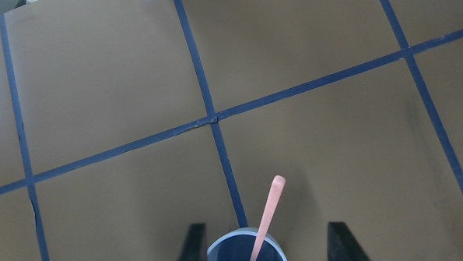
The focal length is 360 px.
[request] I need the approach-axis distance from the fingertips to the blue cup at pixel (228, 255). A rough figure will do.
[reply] 22 cm from the fingertips.
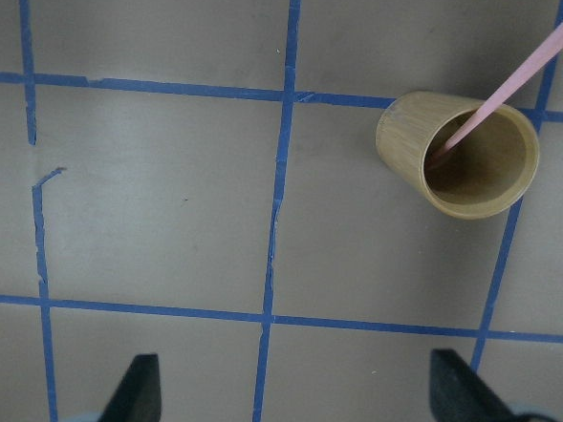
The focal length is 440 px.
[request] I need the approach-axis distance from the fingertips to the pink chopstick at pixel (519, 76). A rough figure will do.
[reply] 10 cm from the fingertips.
